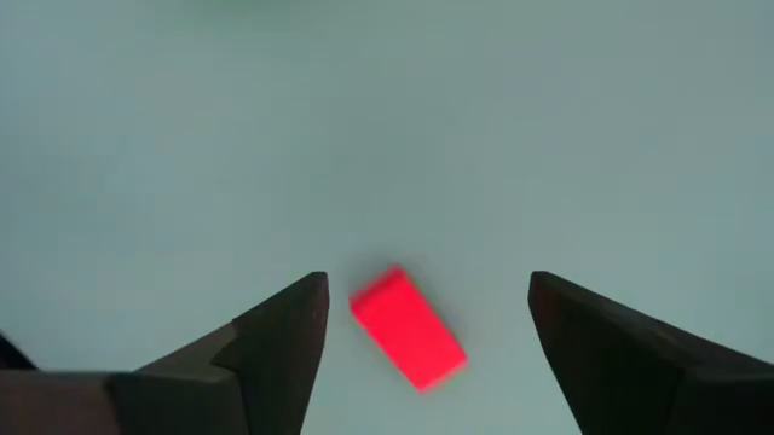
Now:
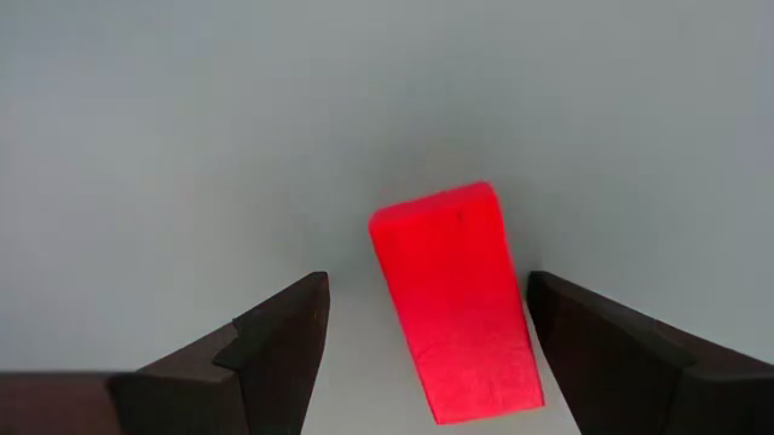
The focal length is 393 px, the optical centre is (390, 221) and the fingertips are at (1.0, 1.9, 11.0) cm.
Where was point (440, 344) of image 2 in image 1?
[406, 349]
